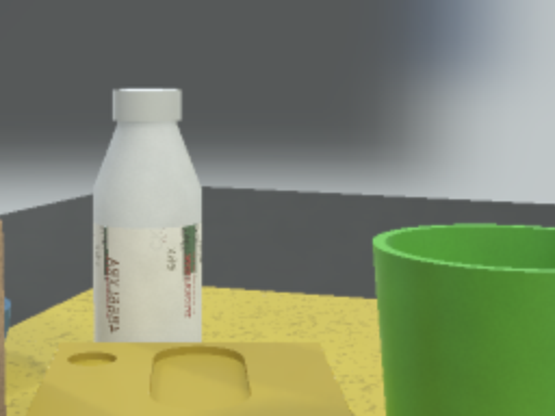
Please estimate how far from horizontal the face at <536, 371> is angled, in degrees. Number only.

85

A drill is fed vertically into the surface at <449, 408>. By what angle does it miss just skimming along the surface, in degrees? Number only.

5

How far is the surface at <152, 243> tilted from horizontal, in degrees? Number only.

90

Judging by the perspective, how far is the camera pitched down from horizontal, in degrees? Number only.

8

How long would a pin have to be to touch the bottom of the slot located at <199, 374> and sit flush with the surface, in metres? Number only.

0.004

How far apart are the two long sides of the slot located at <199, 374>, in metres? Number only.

0.036

